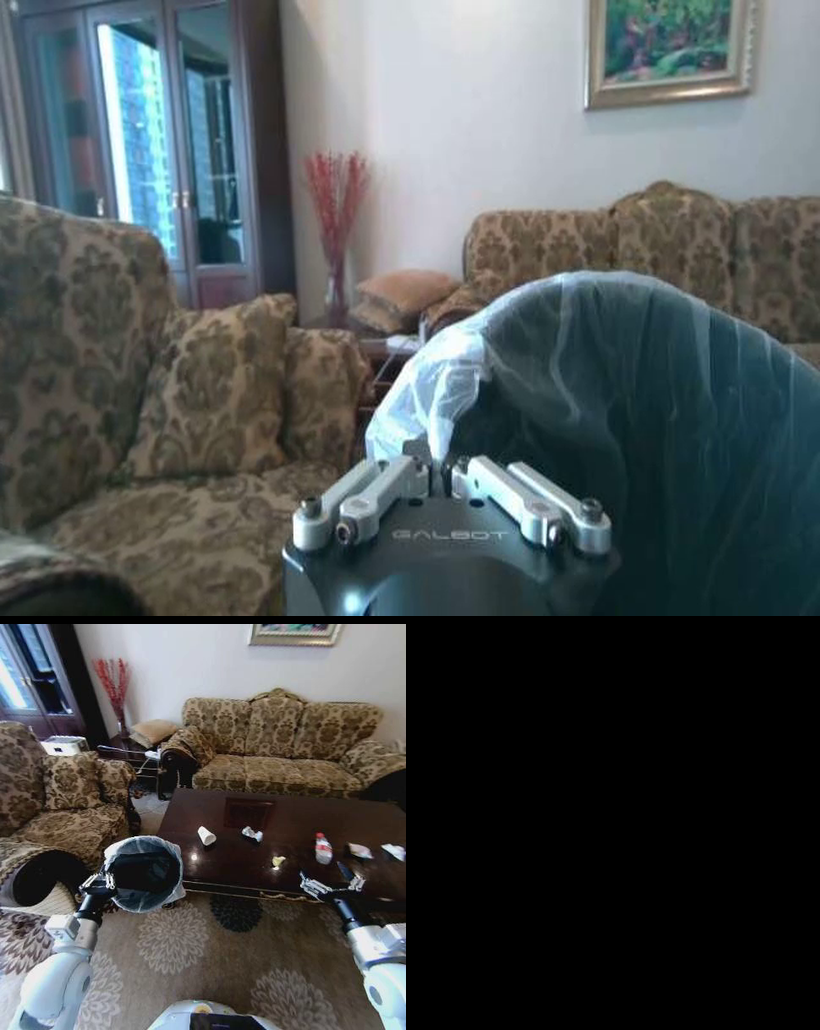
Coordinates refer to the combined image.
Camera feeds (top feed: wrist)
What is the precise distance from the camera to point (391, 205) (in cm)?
260.1

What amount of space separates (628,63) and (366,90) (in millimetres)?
1490

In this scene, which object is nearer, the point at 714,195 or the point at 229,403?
the point at 229,403

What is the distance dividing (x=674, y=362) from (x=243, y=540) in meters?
0.84

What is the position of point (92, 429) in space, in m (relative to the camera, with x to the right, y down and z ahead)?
(-0.823, 0.228, 1.046)

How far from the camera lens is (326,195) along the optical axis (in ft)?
8.04

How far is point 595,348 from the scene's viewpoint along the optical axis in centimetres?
24.6

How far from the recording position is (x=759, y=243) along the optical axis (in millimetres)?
1960

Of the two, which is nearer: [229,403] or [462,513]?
[462,513]

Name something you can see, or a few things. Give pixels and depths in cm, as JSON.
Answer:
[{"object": "bagged bin", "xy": [615, 423], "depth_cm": 24.7}]

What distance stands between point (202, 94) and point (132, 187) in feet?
2.09

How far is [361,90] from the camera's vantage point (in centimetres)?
257.0

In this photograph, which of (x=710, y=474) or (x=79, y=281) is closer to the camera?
(x=710, y=474)

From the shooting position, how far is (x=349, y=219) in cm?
253.7

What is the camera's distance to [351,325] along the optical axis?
2224 mm

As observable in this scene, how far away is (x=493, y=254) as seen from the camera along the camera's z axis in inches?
86.54

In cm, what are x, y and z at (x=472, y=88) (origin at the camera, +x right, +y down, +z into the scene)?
(32.6, -97.4, 244.4)

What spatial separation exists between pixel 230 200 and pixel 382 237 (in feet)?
2.93
